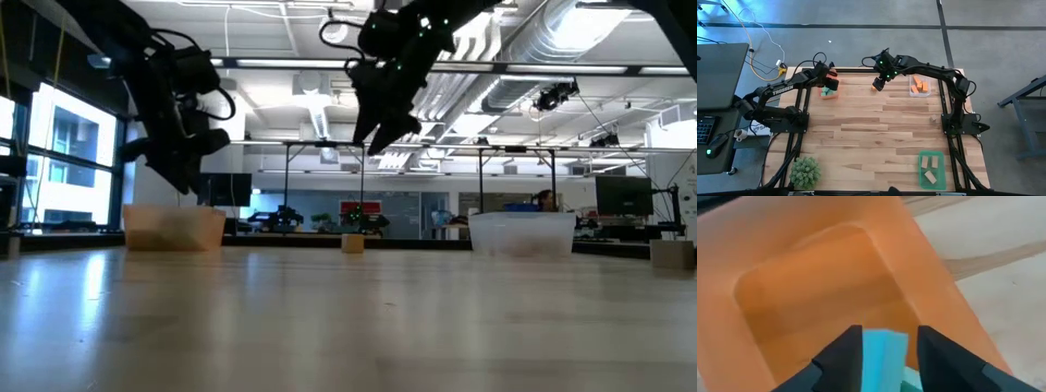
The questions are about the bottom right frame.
In the wrist camera's image, what's the vertical gap between the orange tray at (699,270) and the gripper's pointing direction? [cm] Digits only. Count down as positive.
-0.8
For alignment with the orange tray at (699,270), what lateral step should the arm take? [cm] Digits only. Positive means left.
+11.3
How far away along the pointing direction is the orange tray at (699,270) from the gripper fingertips? [cm] Digits only.
6.9
